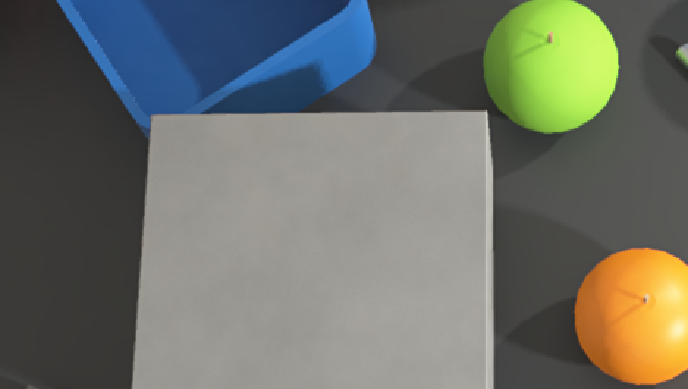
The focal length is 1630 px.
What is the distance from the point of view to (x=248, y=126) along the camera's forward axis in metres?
0.825

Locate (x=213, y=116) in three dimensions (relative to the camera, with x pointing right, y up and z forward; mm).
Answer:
(-66, 39, 829)

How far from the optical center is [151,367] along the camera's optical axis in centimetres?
79.4

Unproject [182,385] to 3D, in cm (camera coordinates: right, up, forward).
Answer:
(-7.7, -9.1, 78.9)

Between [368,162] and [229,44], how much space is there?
0.169 meters

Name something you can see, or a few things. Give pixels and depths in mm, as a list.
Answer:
- box [317,275]: 798 mm

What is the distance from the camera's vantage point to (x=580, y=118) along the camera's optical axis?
0.867 meters

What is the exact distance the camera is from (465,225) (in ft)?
2.612

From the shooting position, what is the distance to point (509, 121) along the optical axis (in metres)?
0.913

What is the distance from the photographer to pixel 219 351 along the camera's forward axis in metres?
0.792

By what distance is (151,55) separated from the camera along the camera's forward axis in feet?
3.109

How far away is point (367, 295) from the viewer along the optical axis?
79.1 centimetres
